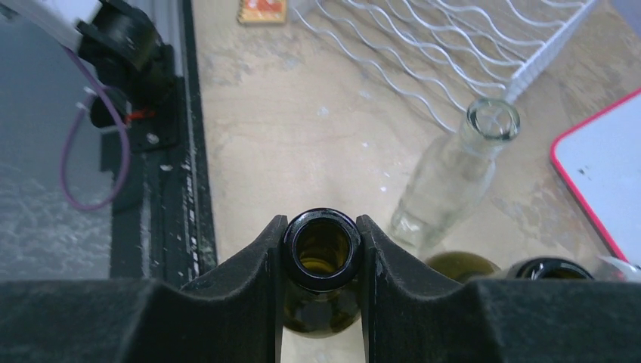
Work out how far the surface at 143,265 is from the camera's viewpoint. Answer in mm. 411mm
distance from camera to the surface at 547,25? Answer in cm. 45.1cm
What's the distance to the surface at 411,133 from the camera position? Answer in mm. 473mm
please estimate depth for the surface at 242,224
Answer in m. 0.435m
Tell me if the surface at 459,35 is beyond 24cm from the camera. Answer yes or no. Yes
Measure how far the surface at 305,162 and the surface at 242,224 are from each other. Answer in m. 0.121m
